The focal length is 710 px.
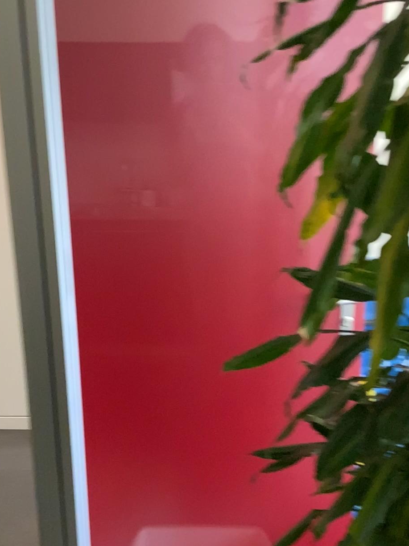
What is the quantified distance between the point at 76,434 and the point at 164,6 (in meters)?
1.07

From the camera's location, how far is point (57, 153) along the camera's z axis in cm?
153

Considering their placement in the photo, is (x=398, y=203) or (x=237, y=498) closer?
(x=398, y=203)

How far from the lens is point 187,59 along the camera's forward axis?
1725mm

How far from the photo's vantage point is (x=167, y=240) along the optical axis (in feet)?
5.95

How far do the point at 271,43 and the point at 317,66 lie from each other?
0.15m

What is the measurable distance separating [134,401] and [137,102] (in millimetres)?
764

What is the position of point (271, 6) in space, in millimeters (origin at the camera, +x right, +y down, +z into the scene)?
(163, -649, 1772)

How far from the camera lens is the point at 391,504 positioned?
3.23ft

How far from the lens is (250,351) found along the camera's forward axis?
110 cm

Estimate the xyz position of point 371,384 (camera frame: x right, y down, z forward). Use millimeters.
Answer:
(256, 170, 1081)

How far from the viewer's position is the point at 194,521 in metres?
2.04

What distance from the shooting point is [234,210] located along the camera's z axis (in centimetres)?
187

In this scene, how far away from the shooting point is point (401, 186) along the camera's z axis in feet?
2.28

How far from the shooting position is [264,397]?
2036 mm

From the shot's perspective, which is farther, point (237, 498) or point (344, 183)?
point (237, 498)

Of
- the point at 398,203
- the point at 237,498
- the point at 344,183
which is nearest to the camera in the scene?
the point at 398,203

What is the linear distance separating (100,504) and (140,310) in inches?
21.8

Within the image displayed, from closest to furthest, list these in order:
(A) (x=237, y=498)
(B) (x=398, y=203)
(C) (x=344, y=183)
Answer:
(B) (x=398, y=203), (C) (x=344, y=183), (A) (x=237, y=498)

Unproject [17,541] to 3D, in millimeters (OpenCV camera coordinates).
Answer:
(-694, 993, 2574)

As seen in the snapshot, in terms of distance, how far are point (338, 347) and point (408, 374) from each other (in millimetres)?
102

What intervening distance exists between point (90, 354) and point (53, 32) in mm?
767
